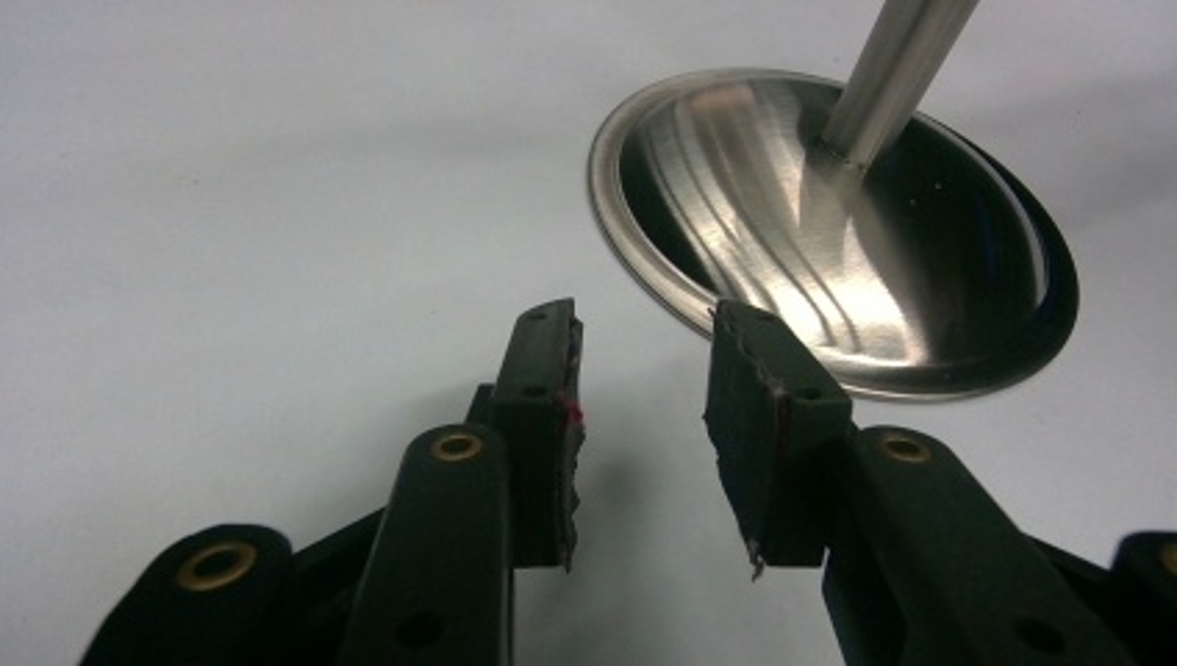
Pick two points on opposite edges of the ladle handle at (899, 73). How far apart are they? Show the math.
Physical span ≈ 1.8 cm
Edge pixels: (863, 53), (926, 89)
Span in pixels = √((926 - 863)² + (89 - 53)²) = 73 px
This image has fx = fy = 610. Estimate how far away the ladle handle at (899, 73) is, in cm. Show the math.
Depth = focal length · physical span / span in pixels = 610 · 1.8 / 73 = 15.0 cm
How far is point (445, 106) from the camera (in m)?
0.199
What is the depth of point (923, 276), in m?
0.162
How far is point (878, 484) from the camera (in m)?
0.062
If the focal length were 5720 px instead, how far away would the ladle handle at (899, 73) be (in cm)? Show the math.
Depth = focal length · physical span / span in pixels = 5720 · 1.8 / 73 = 141.0 cm
